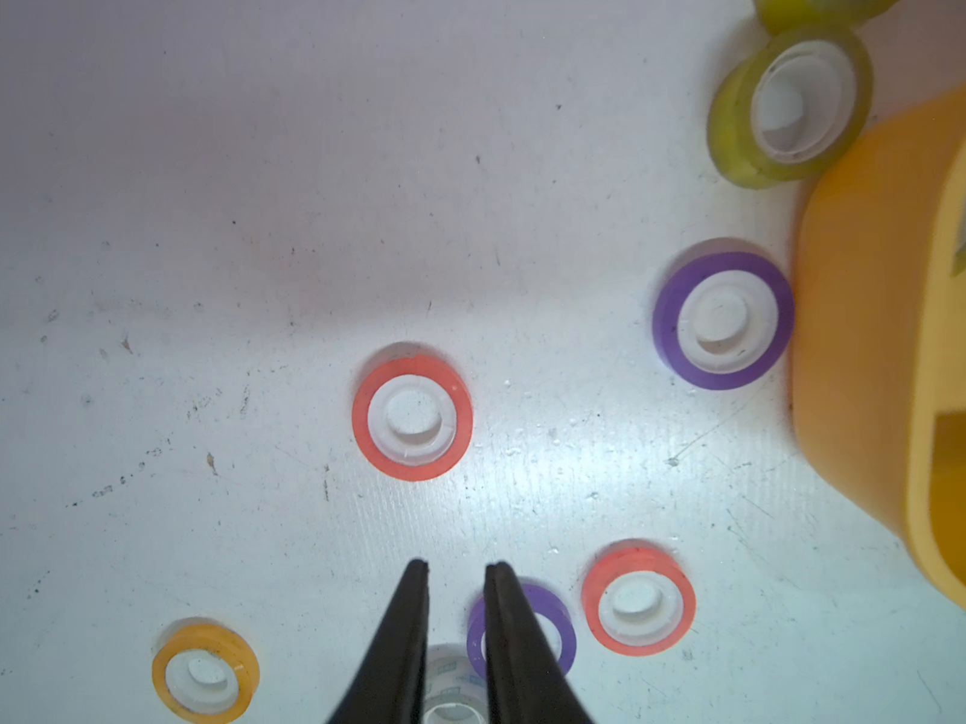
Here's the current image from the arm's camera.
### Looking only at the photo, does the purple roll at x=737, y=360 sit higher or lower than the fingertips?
In the photo, the purple roll at x=737, y=360 appears higher than the fingertips.

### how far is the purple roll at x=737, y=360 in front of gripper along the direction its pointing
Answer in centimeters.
8.9 centimeters more.

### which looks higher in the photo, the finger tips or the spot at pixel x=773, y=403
The spot at pixel x=773, y=403 is higher in the photo.

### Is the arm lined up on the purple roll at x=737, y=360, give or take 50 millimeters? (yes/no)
No

